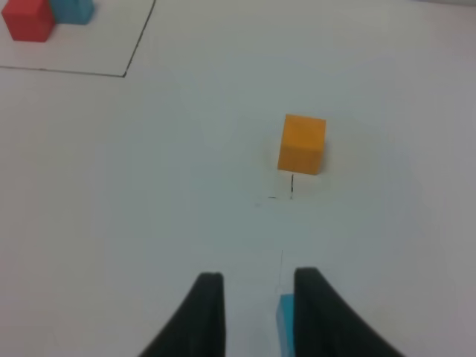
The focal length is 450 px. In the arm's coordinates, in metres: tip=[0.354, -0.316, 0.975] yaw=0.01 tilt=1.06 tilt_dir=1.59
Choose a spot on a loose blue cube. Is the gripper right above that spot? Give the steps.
Loose blue cube: at (284, 323)
Going straight down, the gripper lands: below the image
Offset right in the image ≈ 0.028 m
Offset up in the image ≈ 0.074 m
Image right, in the arm's axes = (cos(yaw), sin(yaw)) = (cos(0.01), sin(0.01)) = (1.000, 0.010)
Image up, in the arm's axes = (-sin(yaw), cos(yaw)) = (-0.010, 1.000)
Move = offset right × image right + offset up × image up = 0.028 × (1.000, 0.010) + 0.074 × (-0.010, 1.000) = (0.027, 0.074) m
Goal = tip + move = (0.354, -0.316) + (0.027, 0.074) = (0.381, -0.242) m
Length of the move = √(0.027² + 0.074²) = 0.079 m
Lined up (within 0.02 m)? 0.079 ≥ 0.02, so no
